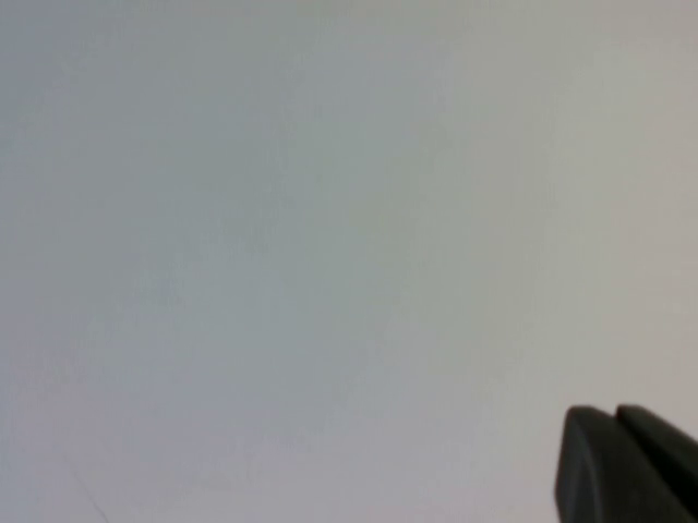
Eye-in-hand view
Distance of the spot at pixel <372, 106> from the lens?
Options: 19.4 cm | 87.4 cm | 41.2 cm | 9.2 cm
41.2 cm
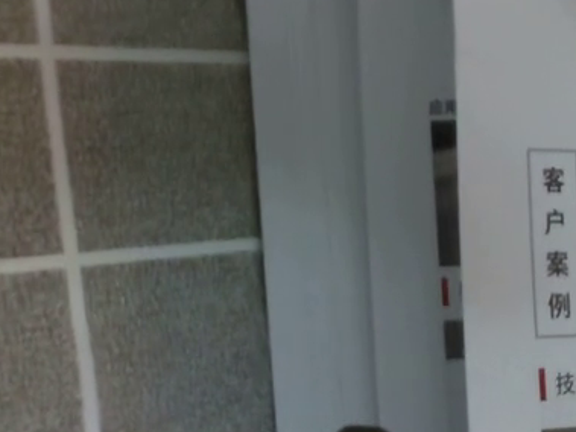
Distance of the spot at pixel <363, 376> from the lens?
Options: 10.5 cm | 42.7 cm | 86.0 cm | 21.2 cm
21.2 cm
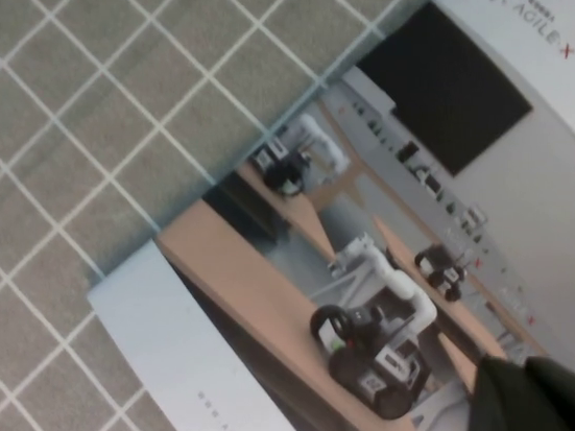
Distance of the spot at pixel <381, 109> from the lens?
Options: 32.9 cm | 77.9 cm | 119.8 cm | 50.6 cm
32.9 cm
